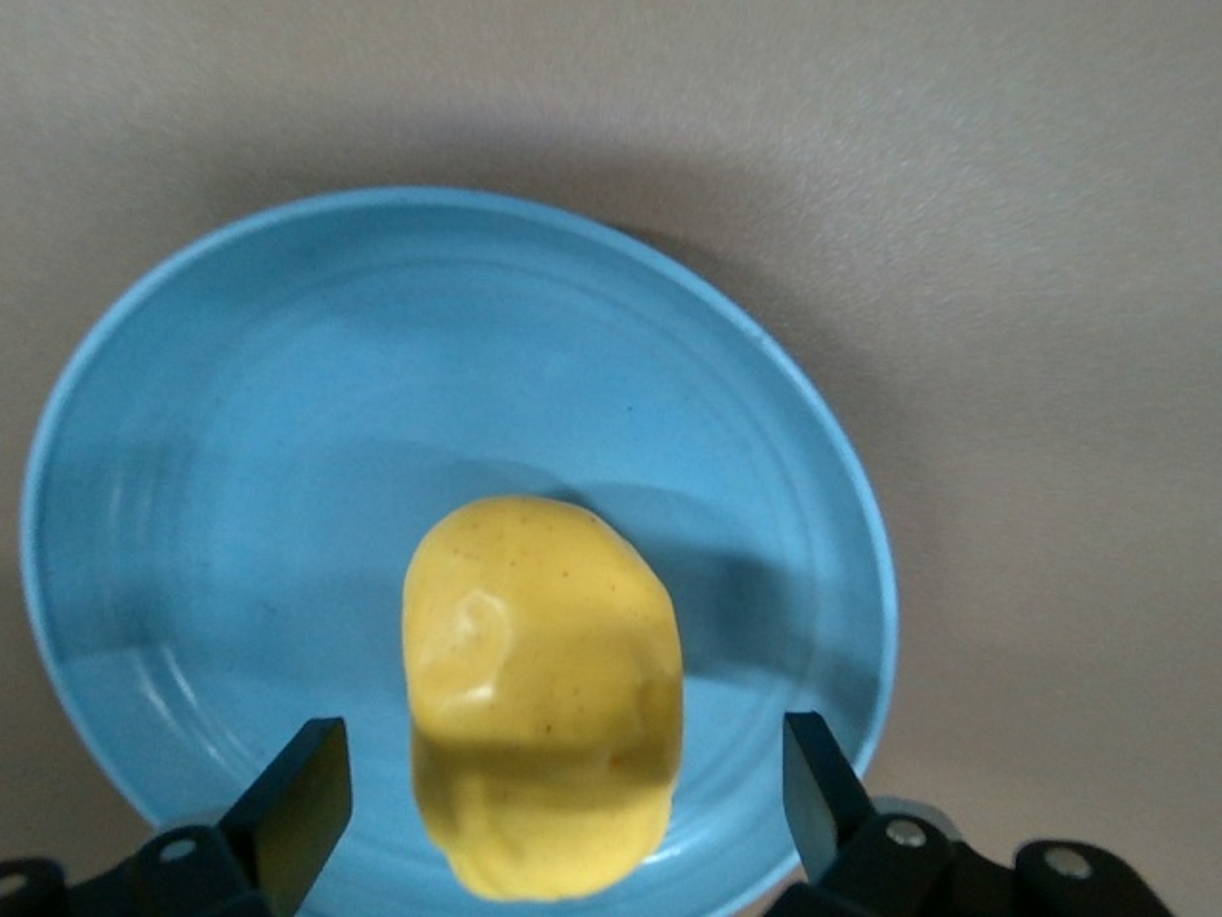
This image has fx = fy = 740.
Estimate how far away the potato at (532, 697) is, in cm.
15.1
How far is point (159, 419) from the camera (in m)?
0.17
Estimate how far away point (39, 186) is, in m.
0.16
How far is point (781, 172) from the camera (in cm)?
15.1
